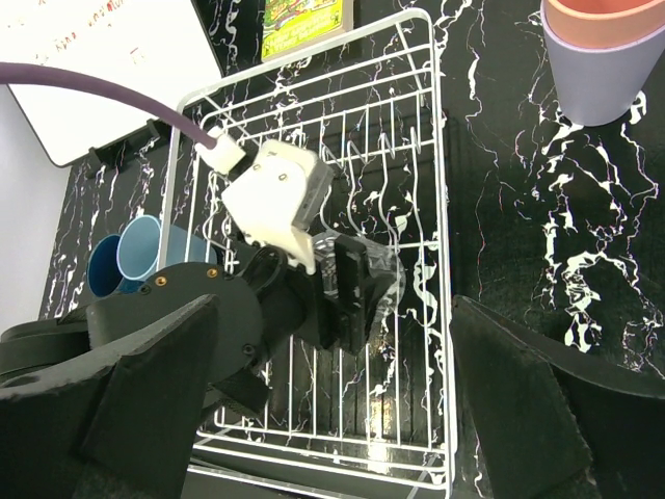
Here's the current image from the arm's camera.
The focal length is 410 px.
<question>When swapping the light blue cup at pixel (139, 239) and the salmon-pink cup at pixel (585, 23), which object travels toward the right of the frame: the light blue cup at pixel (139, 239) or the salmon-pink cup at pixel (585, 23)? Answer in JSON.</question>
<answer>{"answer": "the light blue cup"}</answer>
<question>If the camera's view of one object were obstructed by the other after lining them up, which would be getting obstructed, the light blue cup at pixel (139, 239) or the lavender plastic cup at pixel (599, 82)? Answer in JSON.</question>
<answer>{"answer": "the light blue cup"}</answer>
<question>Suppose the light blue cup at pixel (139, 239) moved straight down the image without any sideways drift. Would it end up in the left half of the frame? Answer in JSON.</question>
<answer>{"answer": "yes"}</answer>
